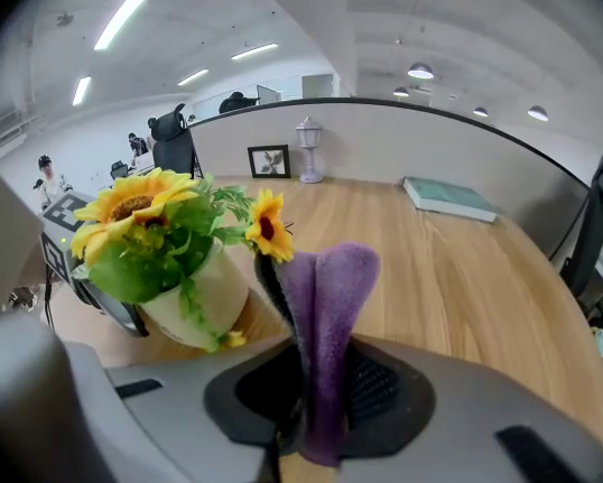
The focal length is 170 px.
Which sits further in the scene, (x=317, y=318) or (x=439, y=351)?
(x=439, y=351)

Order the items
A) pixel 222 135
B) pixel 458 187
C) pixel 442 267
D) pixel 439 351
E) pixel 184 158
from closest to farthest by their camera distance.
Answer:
pixel 439 351 < pixel 442 267 < pixel 458 187 < pixel 222 135 < pixel 184 158

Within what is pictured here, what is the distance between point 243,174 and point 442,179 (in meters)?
0.717

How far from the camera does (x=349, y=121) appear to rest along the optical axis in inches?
16.64

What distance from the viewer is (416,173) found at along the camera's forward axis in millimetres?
434

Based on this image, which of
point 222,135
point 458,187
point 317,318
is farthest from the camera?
point 222,135

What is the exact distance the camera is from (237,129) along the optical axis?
54.4 centimetres

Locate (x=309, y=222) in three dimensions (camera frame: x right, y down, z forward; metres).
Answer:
(0.016, -0.037, 0.324)

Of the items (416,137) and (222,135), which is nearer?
(416,137)

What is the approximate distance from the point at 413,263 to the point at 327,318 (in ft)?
0.643

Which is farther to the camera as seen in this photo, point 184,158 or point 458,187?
point 184,158

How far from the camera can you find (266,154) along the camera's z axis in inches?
21.37

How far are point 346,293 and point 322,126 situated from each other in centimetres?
53.1

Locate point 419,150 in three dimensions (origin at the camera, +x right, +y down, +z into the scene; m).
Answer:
(0.341, -0.274, 0.393)

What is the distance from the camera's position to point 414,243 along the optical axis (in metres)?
0.248

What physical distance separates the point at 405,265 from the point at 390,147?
1.293 ft

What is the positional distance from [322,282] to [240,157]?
0.670 metres

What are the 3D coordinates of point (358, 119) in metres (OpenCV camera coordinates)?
(0.155, -0.356, 0.410)

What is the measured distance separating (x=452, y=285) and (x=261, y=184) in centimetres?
55.5

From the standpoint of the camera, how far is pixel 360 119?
16.06 inches

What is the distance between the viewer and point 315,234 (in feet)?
0.953

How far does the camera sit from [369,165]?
1.566 ft

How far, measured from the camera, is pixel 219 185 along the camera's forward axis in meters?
0.589
